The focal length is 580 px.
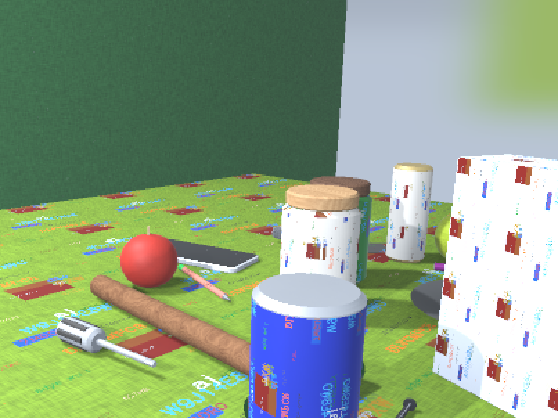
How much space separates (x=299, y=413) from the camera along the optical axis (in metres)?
0.311

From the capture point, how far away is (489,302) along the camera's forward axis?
0.444 meters

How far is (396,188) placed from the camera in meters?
0.803

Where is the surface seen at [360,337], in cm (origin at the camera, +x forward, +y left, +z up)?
(31.9, -4.5, -7.1)

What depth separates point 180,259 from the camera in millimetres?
768

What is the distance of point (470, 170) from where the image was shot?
451mm

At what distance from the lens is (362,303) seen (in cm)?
31.8

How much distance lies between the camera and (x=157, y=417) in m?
0.406

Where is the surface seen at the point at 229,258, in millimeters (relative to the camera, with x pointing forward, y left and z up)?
(777, 68, -67)

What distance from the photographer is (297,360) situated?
305mm

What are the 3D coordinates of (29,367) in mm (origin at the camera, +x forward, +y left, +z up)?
(469, 210, -134)

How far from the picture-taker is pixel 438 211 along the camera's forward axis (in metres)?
1.182
